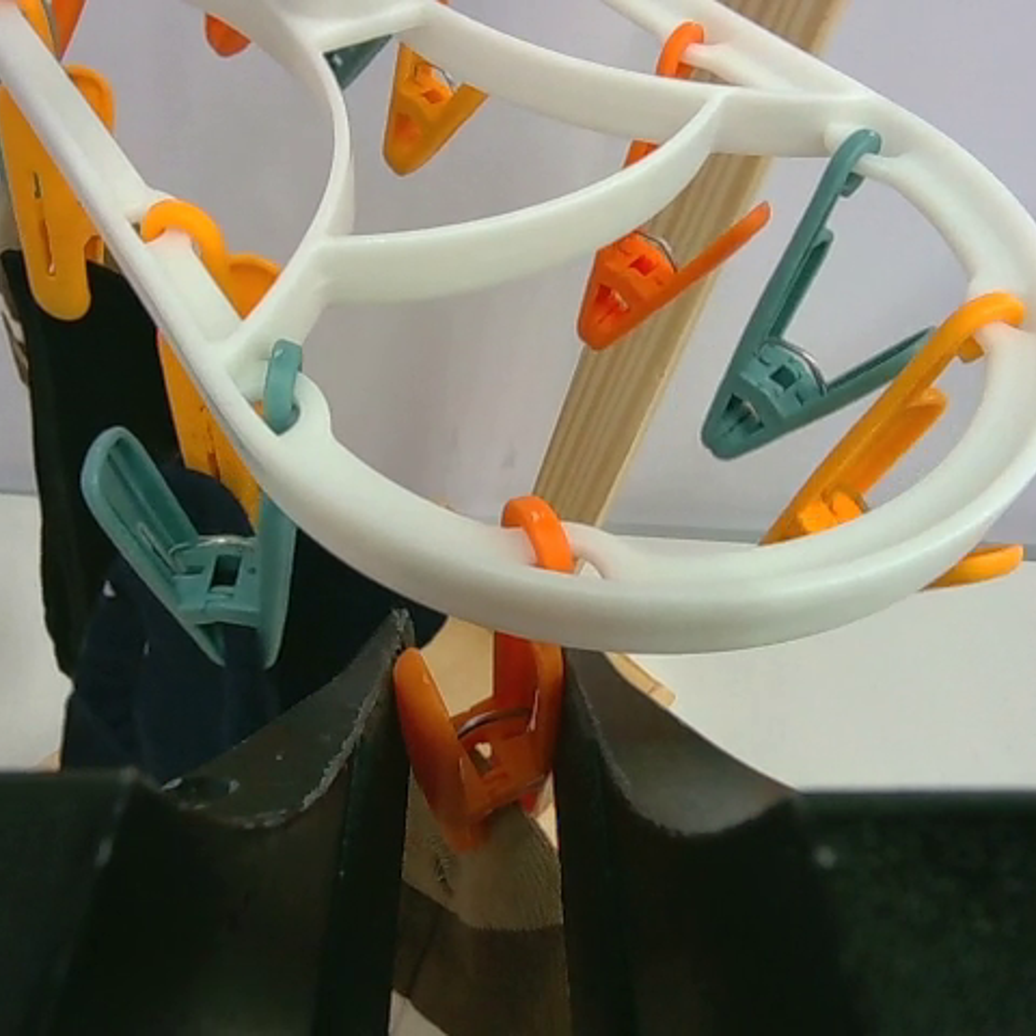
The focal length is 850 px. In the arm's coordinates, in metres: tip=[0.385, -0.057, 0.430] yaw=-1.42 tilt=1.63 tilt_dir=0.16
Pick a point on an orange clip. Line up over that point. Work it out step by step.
Orange clip: pixel (486, 743)
Going straight down, the gripper lands: below the picture
Offset right in the picture ~ -0.001 m
Offset up in the picture ~ -0.029 m, after correcting for the viewing angle (in raw pixels, the point is above the landing spot)
Picture right, in the arm's axes = (cos(yaw), sin(yaw)) = (cos(-1.42), sin(-1.42)) = (0.150, -0.989)
Picture up, in the arm's axes = (-sin(yaw), cos(yaw)) = (0.989, 0.150)
Move = offset right * picture right + offset up * picture up = -0.001 * (0.150, -0.989) + (-0.029) * (0.989, 0.150) = (-0.029, -0.003) m
Target = tip + move = (0.385, -0.057) + (-0.029, -0.003) = (0.356, -0.060) m
Length of the move = sqrt((-0.029)**2 + (-0.003)**2) = 0.029 m
Lined up already (within 0.02 m)? 0.029 >= 0.02, so no
